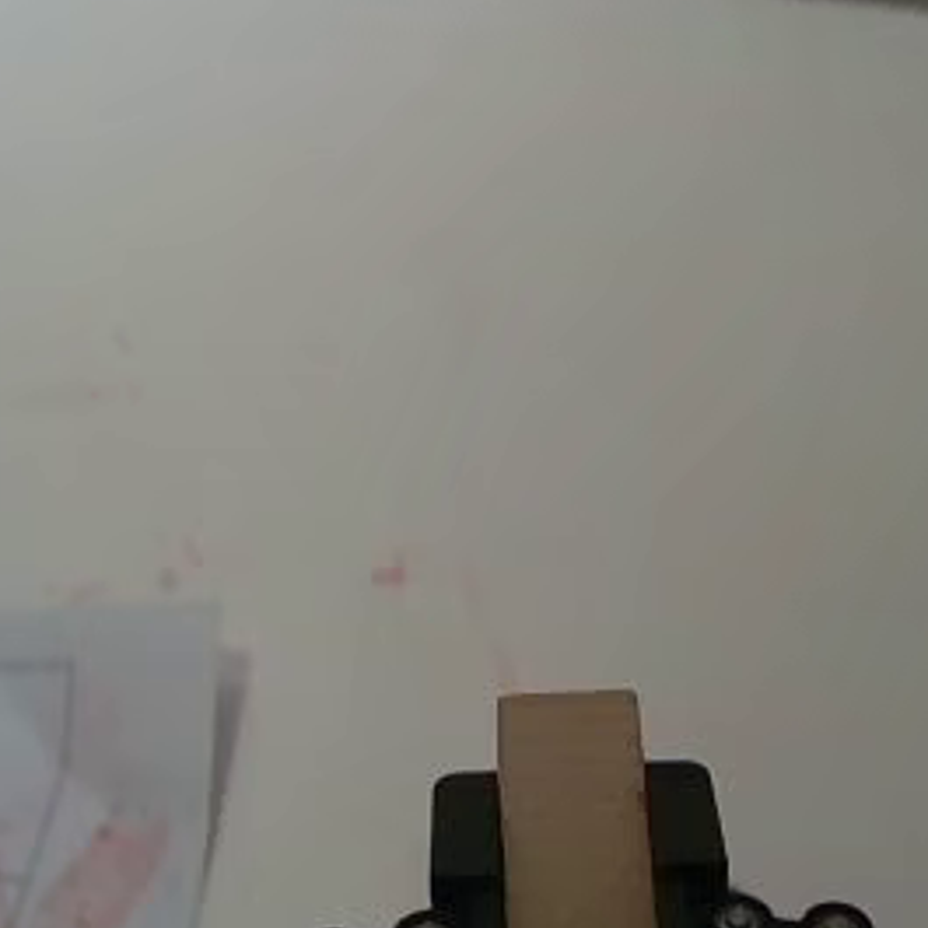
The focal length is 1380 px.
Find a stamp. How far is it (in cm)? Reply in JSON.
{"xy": [576, 922], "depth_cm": 14.8}
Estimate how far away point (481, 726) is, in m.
0.255
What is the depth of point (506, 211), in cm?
33.6
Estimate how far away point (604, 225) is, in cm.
33.3
